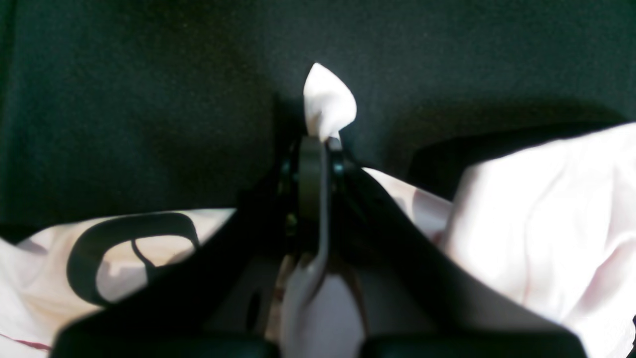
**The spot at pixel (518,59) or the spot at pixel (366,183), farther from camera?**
the spot at pixel (518,59)

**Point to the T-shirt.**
(329,102)

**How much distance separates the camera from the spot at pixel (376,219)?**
7.3 centimetres

